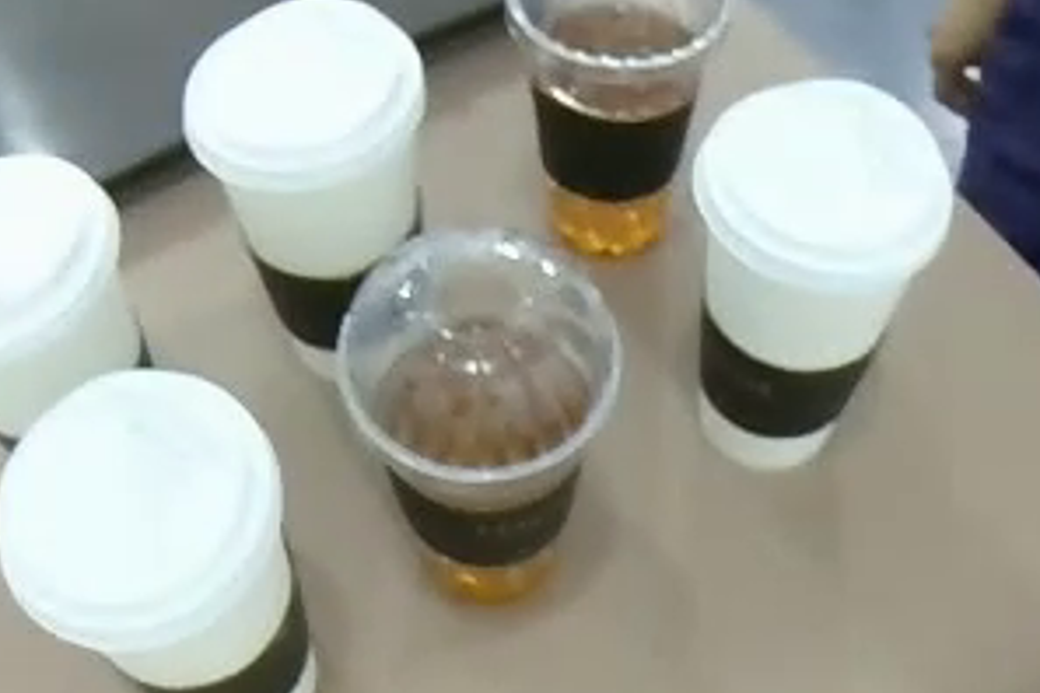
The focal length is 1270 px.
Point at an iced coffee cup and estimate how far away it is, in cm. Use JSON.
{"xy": [618, 1], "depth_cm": 46.5}
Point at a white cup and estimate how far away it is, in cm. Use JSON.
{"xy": [134, 516], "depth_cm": 35.5}
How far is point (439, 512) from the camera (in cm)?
43.0
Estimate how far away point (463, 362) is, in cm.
37.9
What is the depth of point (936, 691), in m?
0.507
